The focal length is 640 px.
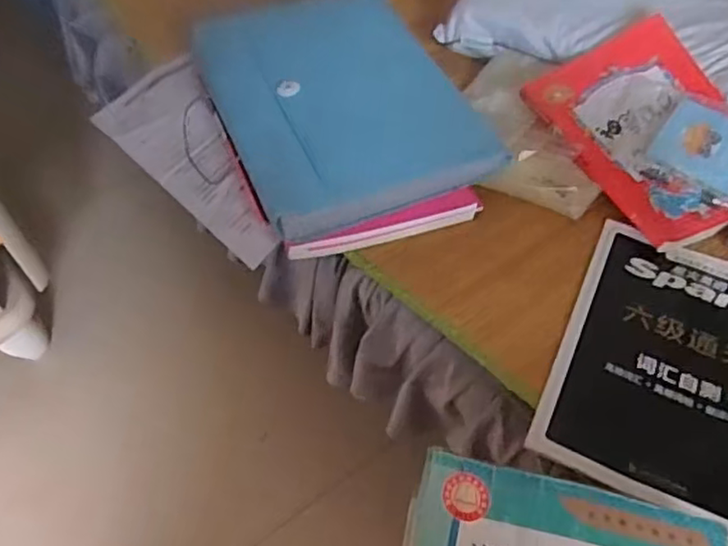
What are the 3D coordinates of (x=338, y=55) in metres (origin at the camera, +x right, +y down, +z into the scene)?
(-0.027, -0.234, 0.692)

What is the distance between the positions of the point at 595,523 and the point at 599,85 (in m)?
0.47

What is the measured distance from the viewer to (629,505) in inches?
15.85

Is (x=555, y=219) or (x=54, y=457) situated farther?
(x=54, y=457)

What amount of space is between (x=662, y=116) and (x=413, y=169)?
10.42 inches

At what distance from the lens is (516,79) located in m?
0.74

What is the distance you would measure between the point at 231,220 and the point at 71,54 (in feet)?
1.65

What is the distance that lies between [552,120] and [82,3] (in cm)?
68.5

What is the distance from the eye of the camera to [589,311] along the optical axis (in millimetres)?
545

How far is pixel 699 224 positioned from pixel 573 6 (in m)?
0.29

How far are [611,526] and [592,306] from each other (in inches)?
8.08

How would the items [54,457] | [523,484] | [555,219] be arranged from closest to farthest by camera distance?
[523,484] < [555,219] < [54,457]

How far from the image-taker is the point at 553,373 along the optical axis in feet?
1.67

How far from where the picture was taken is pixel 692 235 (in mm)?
597

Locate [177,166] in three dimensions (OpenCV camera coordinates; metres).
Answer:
(-0.200, -0.115, 0.691)

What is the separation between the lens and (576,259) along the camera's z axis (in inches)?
22.85

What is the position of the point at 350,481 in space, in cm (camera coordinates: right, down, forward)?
(-1.9, 30.3, 93.7)

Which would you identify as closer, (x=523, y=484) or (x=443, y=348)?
(x=523, y=484)

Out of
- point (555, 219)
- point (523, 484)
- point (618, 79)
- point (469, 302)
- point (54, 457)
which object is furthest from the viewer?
point (54, 457)

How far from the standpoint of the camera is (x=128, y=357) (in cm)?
109.3

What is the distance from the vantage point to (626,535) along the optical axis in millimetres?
391

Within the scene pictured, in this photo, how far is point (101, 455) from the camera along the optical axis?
1041 millimetres

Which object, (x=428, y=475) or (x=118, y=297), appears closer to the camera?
(x=428, y=475)
